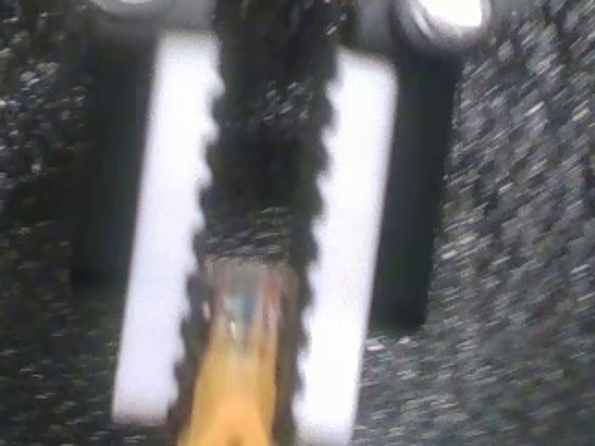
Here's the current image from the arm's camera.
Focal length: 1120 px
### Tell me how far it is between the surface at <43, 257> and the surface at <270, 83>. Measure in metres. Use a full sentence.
A string stretched from the surface at <43, 257> to the surface at <270, 83> would measure 0.110 metres.

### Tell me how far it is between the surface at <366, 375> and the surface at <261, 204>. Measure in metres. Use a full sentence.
A string stretched from the surface at <366, 375> to the surface at <261, 204> would measure 0.077 metres.

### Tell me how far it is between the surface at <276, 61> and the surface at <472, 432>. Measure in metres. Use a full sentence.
A string stretched from the surface at <276, 61> to the surface at <472, 432> would measure 0.161 metres.

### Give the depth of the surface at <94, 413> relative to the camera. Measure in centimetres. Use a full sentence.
From the viewpoint of this photo, the surface at <94, 413> is 41.7 centimetres away.

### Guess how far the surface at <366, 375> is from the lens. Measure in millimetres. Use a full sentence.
Along the camera's viewing axis, the surface at <366, 375> is 427 millimetres out.

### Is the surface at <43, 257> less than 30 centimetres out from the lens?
No

